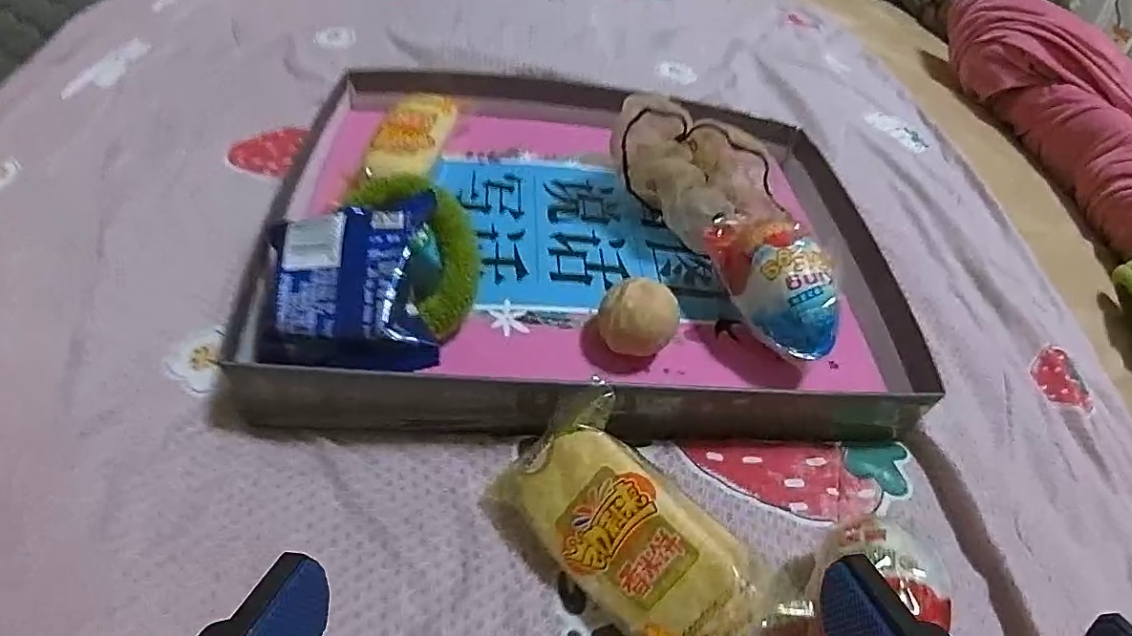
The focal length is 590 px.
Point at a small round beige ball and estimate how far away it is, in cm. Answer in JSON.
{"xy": [638, 318], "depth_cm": 23.1}
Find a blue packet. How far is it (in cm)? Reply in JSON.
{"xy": [350, 297], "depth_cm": 19.4}
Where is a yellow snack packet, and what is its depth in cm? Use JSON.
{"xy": [627, 545], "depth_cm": 17.1}
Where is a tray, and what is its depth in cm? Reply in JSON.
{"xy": [436, 402], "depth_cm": 20.1}
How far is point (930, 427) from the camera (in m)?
0.25
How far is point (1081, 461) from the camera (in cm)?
26.0
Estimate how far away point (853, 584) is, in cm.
9.7
